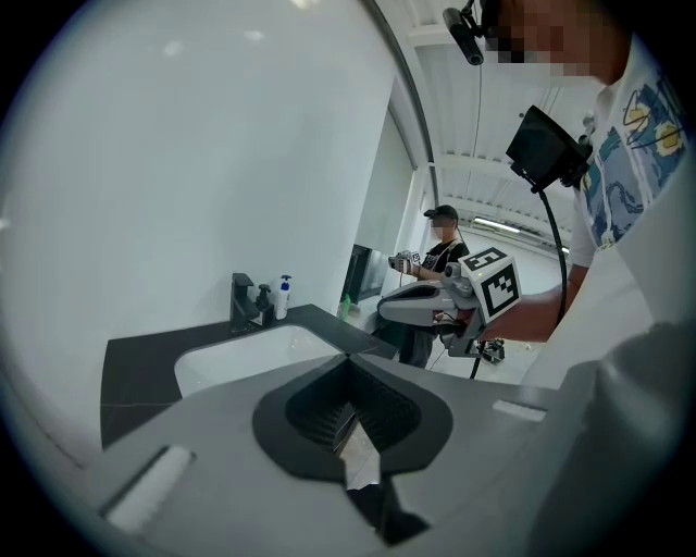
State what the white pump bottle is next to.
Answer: The white pump bottle is next to the black faucet on the countertop.
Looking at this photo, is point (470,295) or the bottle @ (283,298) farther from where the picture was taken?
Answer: bottle @ (283,298)
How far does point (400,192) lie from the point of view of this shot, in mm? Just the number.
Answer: 2065
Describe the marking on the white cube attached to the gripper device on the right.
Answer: Black-and-white square marker patterns
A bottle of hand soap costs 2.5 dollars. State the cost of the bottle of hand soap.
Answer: The bottle of hand soap costs 2.5 dollars.
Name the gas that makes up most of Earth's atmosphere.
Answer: Nitrogen
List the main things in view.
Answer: Sink, faucet, pump bottle, black countertop, two people, gripper devices
